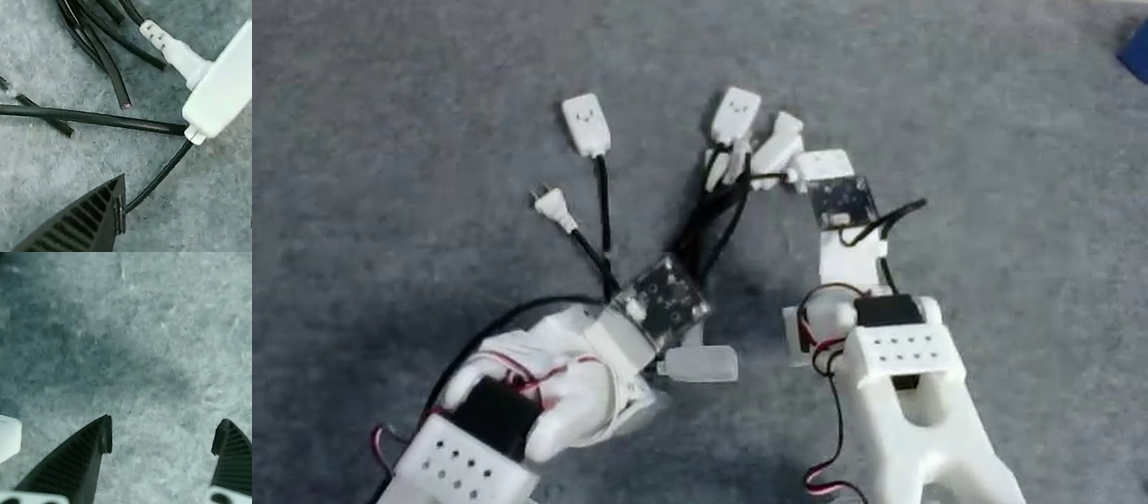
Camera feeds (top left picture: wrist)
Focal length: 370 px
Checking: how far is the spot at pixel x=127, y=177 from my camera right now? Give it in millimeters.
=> Approximately 187 mm.
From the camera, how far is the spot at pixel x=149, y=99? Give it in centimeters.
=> Approximately 18.7 cm.
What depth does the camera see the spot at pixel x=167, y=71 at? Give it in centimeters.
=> Approximately 18.5 cm.
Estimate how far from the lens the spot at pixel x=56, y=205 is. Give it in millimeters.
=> Approximately 196 mm.
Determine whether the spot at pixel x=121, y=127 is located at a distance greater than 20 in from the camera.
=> No.
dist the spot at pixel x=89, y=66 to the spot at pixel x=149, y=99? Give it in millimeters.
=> Approximately 38 mm.
